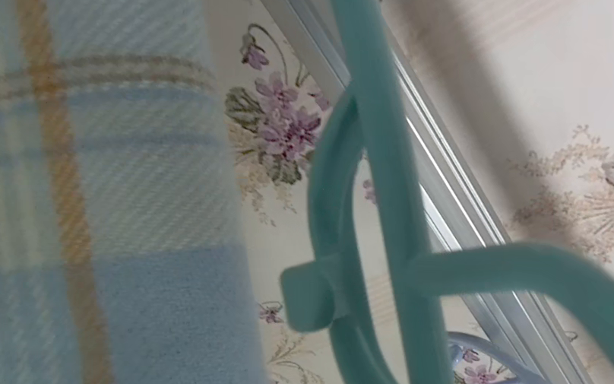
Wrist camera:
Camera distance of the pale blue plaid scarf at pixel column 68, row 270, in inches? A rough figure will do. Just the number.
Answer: 5
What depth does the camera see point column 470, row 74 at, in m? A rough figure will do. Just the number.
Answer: 0.26
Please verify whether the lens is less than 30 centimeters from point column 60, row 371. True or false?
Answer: true
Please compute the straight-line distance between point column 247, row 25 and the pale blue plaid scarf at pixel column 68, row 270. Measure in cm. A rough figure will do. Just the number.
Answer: 20
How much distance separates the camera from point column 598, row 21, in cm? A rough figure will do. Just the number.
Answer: 22
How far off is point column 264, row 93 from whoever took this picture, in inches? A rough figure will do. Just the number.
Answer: 12
